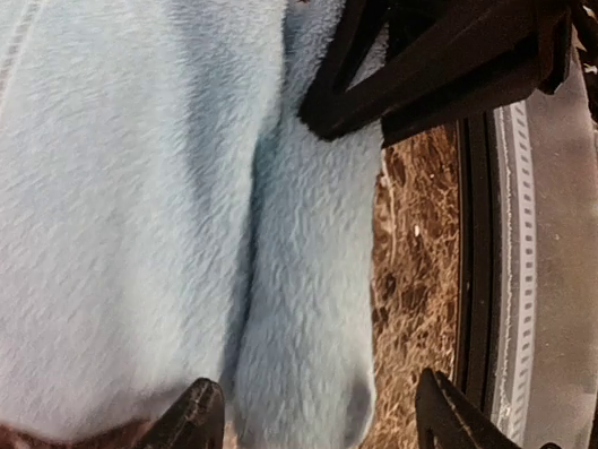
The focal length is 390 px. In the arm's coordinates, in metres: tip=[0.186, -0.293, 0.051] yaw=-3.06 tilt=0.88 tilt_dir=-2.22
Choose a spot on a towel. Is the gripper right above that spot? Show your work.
Towel: pixel (164, 235)
Where the gripper would land: (312, 391)
Gap right in the image ~ -0.032 m
Gap up in the image ~ 0.043 m
Image right, in the arm's axes = (cos(yaw), sin(yaw)) = (cos(-3.06), sin(-3.06)) = (-0.997, -0.082)
Image up, in the arm's axes = (-sin(yaw), cos(yaw)) = (0.082, -0.997)
Move = gap right * image right + gap up * image up = -0.032 * (-0.997, -0.082) + 0.043 * (0.082, -0.997) = (0.035, -0.040) m
Goal = tip + move = (0.186, -0.293) + (0.035, -0.040) = (0.221, -0.333) m
Length of the move = sqrt(0.035**2 + (-0.040)**2) = 0.053 m
Lined up (within 0.02 m)? 0.053 >= 0.02, so no
